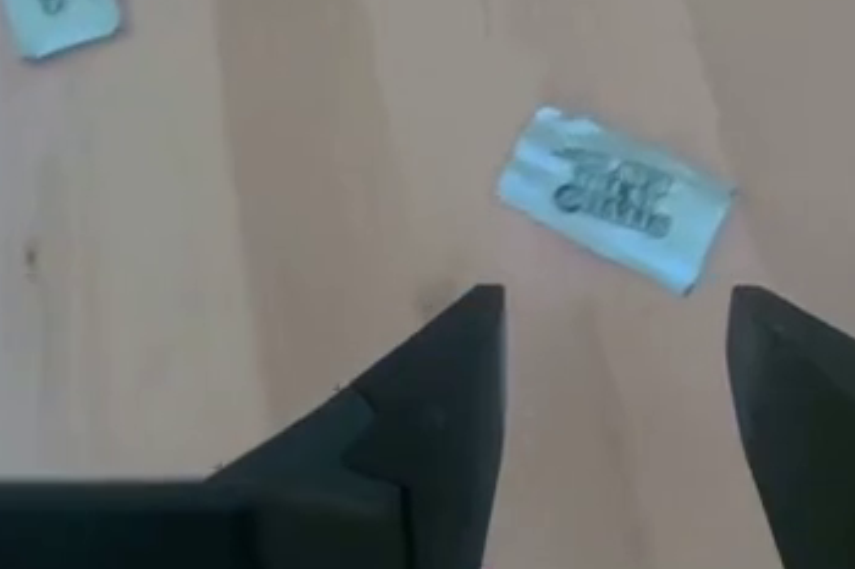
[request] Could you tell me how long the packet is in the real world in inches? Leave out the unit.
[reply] 2.5
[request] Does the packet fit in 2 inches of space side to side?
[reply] yes
